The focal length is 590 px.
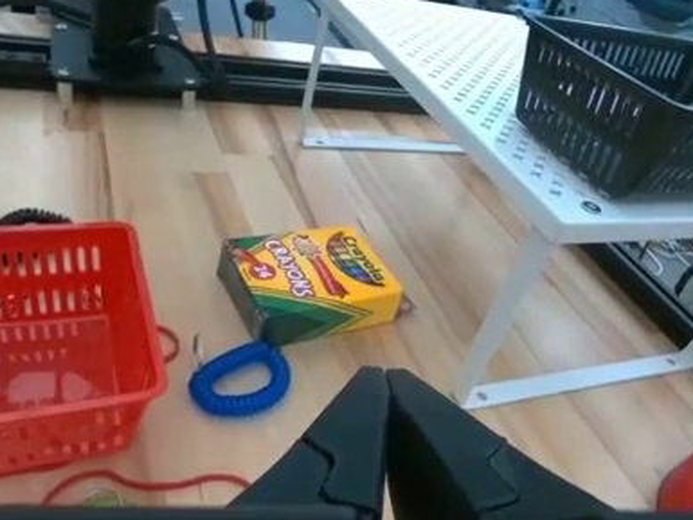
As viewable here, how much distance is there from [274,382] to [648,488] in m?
0.22

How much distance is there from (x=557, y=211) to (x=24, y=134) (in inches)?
15.94

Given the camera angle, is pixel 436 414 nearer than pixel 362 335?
Yes

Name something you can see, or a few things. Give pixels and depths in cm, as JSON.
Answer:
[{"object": "crayon box", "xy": [312, 281], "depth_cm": 35.5}, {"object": "blue coil", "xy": [238, 376], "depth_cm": 31.8}]

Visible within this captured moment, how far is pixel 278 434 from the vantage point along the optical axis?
29.7cm

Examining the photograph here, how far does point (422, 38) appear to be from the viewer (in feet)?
1.41

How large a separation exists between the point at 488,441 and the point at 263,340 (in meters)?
0.27

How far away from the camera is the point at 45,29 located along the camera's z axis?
59.3cm

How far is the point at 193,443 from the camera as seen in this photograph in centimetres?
28.0

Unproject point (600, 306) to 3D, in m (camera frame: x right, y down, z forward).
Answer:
(0.200, 0.037, 0.460)

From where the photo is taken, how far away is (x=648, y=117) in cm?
24.9

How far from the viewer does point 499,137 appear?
31.5 cm

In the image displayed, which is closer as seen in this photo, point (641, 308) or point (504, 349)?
point (504, 349)

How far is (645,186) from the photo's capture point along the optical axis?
267 millimetres

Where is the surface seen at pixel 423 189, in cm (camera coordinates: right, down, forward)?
(7.1, -6.3, 54.0)

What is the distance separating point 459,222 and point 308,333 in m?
0.21

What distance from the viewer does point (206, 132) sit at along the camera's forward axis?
0.53 meters
